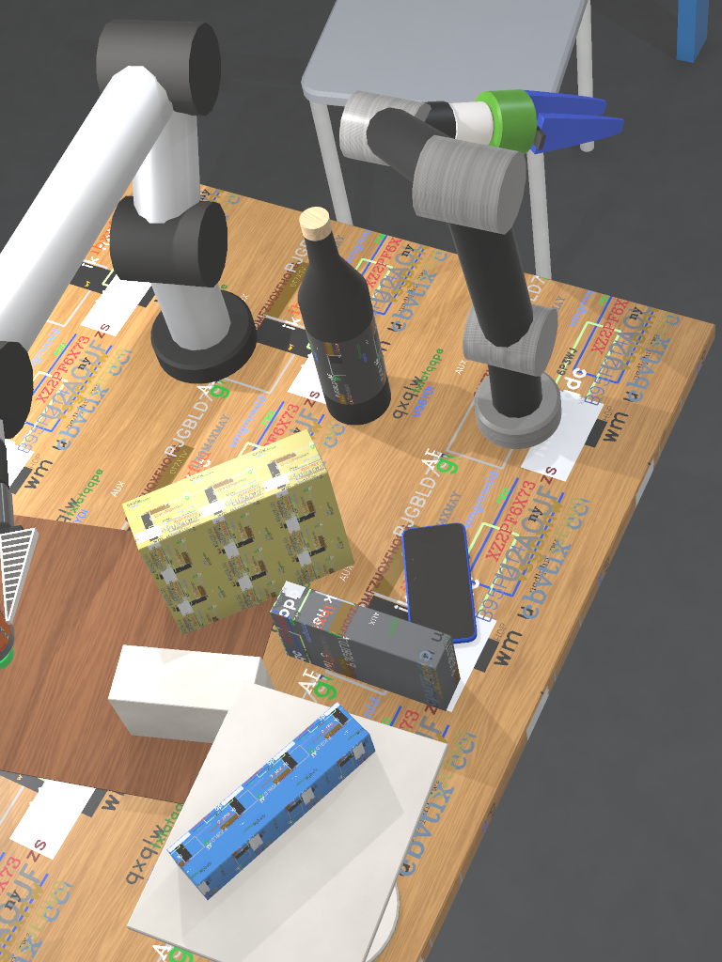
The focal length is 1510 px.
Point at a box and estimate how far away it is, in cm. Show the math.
Location: (241, 532)
Edges: (150, 570), (334, 495)
Size in the image = √((334 − 150)² + (570 − 495)²) = 199 px
Actual size ≈ 19.7 cm
Distance = focal length × actual size / size in the image = 1510 × 19.7 / 199 = 149.5 cm
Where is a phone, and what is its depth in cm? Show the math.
Location: (440, 580)
Edges: (406, 588), (471, 581)
Size in the image = √((471 − 406)² + (588 − 581)²) = 65 px
Actual size ≈ 6.9 cm
Distance = focal length × actual size / size in the image = 1510 × 6.9 / 65 = 160.3 cm
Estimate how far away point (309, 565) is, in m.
1.593
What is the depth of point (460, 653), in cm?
154.9
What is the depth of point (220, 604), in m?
1.587
